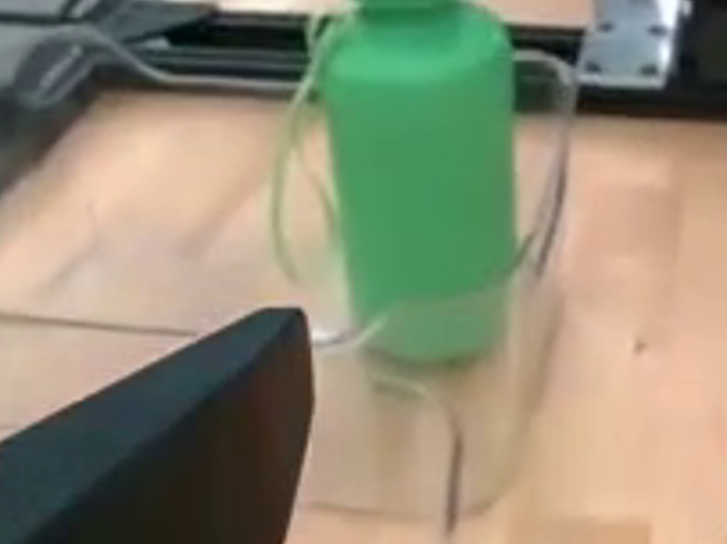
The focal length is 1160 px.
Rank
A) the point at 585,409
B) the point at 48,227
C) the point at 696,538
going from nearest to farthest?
1. the point at 696,538
2. the point at 585,409
3. the point at 48,227

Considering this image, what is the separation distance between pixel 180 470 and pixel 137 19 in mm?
682

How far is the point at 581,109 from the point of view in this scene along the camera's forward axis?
636 mm

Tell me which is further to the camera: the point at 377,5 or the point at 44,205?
the point at 44,205

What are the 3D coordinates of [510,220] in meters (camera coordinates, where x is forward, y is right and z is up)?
(0.461, 0.059, 0.020)

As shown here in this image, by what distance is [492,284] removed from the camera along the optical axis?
0.468 metres

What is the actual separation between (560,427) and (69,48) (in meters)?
0.387

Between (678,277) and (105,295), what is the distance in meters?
0.256

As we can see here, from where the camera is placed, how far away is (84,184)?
24.73 inches

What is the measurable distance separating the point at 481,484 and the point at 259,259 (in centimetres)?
17.6

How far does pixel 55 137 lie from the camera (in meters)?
0.663

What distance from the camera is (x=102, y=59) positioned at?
0.703 meters

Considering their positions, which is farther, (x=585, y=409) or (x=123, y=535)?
(x=585, y=409)

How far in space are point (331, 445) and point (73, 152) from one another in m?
0.274

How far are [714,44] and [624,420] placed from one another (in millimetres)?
253

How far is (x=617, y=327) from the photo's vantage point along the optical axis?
492 mm

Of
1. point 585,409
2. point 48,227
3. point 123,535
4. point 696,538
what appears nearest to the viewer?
point 123,535

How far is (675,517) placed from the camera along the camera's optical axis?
40.7cm

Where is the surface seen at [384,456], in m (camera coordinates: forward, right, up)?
(0.451, 0.010, -0.068)

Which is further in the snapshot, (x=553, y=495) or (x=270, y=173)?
(x=270, y=173)

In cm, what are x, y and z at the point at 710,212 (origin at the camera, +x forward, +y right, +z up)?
(55.0, 16.9, 2.8)

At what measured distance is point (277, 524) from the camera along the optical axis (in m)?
0.105

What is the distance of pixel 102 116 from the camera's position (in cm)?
68.7
